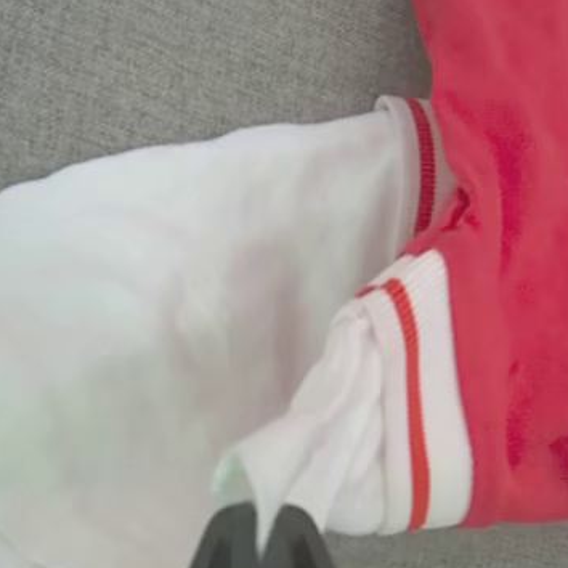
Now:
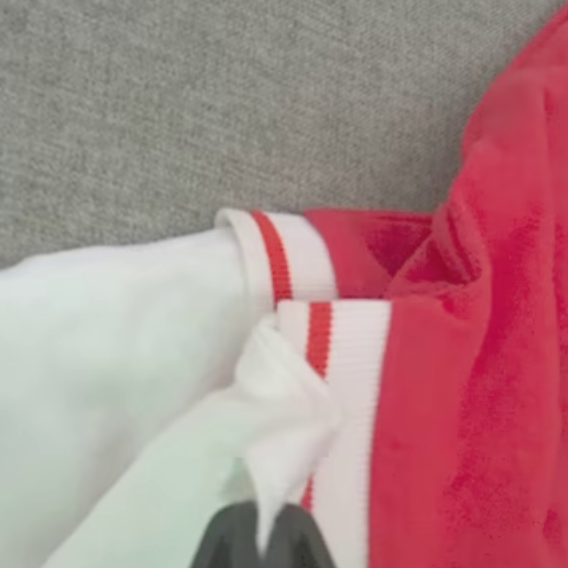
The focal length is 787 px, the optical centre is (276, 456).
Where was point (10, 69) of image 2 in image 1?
out of view
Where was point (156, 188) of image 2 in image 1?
[341, 68]
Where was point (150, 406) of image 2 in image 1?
[327, 244]
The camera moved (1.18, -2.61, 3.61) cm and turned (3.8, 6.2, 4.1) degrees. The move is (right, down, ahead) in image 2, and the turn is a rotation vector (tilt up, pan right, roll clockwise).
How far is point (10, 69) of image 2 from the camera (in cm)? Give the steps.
In image 1: out of view, so can't triangulate
Estimated depth ≈ 13.3 cm
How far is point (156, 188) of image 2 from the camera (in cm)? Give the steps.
In image 1: (341, 68)
Lens distortion: small
With the camera's turn undone = (341, 68) rotated by (-3.8, -6.2, -4.1) degrees = (230, 131)
Parallax in x = 230 - 156 = 74 px
Pixels from centre = 230 - 276 = -46 px
Depth = (focal length * move right - pixels from centre * move ahead) / parallax = (787 * 1.18 - (-46) * 3.61) / 74 = (928.66 - (-166.06)) / 74 = 1094.72 / 74 = 14.8 cm
